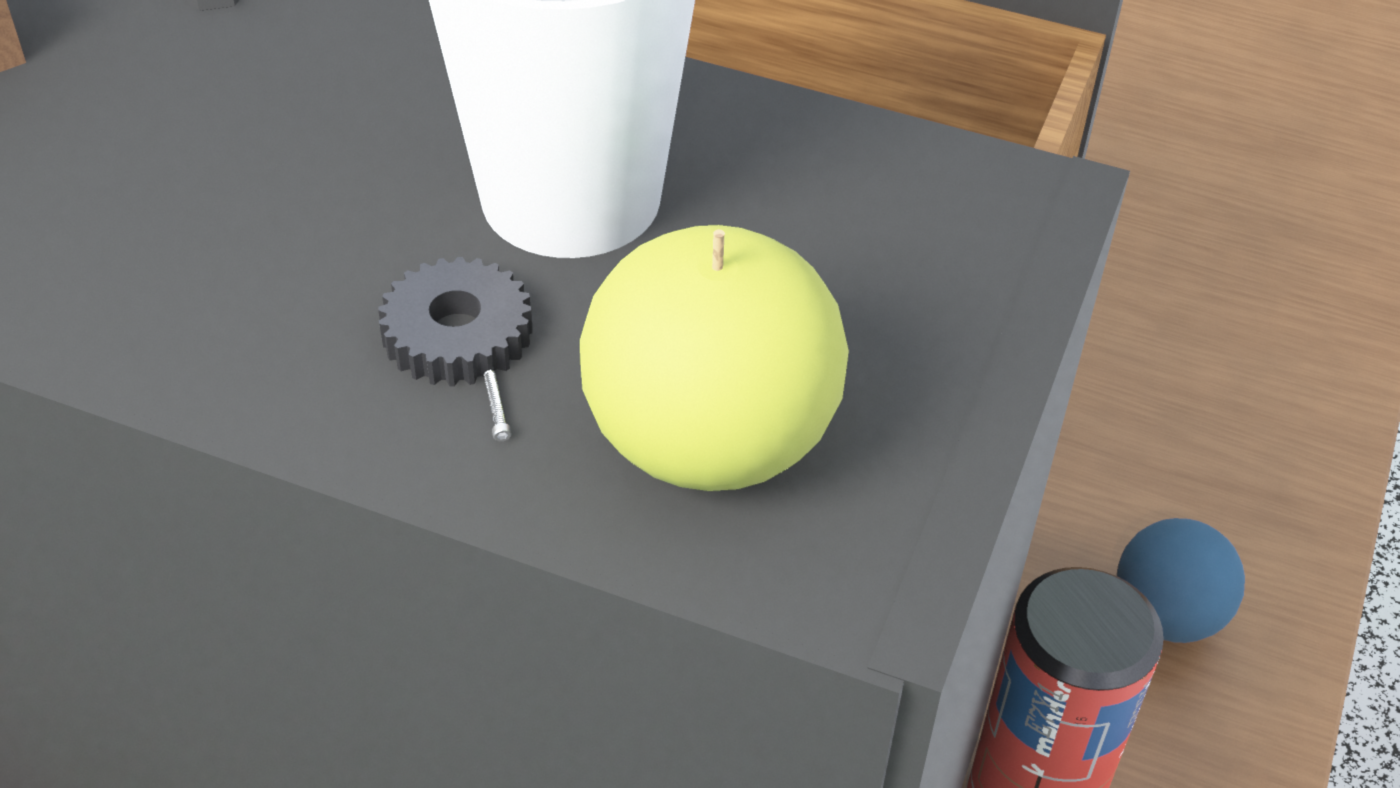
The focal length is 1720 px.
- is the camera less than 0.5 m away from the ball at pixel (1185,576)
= No
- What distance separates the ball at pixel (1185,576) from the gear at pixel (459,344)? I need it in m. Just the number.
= 0.408
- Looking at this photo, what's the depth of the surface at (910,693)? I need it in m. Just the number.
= 0.385
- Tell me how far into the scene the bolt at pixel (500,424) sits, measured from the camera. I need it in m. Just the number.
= 0.425
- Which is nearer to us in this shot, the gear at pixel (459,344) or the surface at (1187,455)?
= gear at pixel (459,344)
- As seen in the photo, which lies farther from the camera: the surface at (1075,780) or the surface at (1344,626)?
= surface at (1344,626)
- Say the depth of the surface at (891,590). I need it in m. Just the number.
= 0.399
